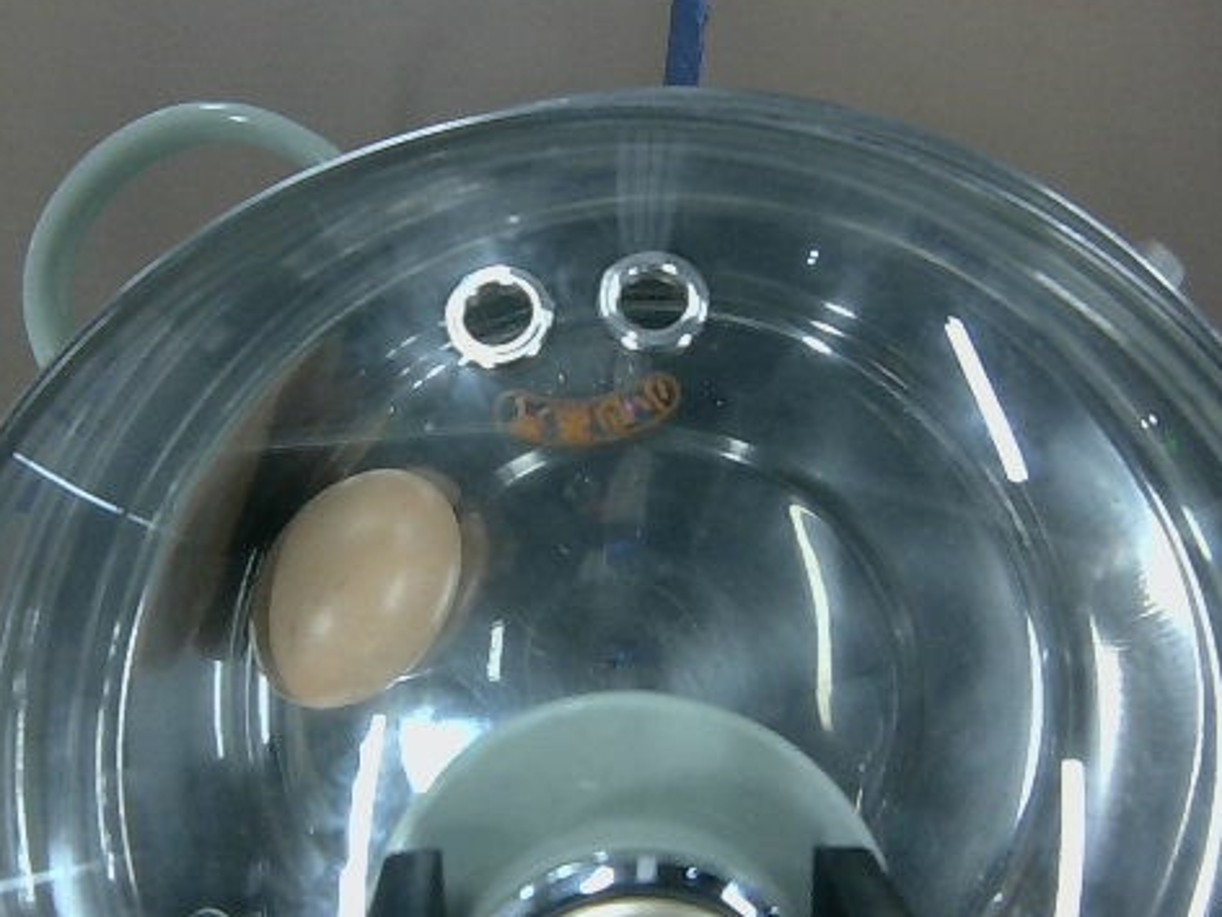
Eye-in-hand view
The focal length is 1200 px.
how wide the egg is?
1.6 in
